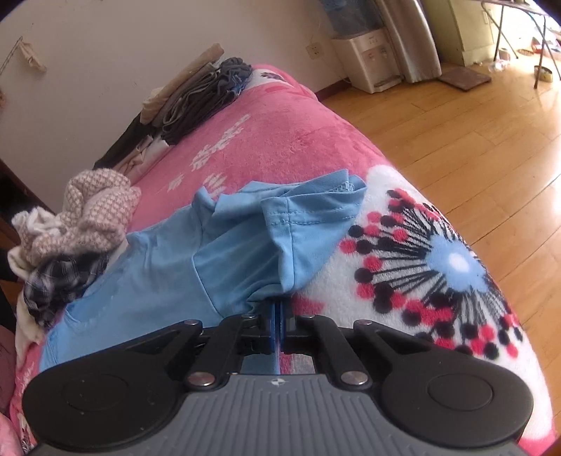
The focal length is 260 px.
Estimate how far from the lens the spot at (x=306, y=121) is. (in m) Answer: Roughly 0.287 m.
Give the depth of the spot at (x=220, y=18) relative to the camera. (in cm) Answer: Around 99.1 cm.
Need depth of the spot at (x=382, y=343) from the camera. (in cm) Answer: 7.1 cm or so.
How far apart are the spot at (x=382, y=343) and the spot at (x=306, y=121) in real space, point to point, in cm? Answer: It's about 27.6 cm.
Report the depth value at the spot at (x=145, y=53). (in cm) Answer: I'd estimate 101.7 cm.
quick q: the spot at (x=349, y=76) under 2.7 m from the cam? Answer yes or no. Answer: yes
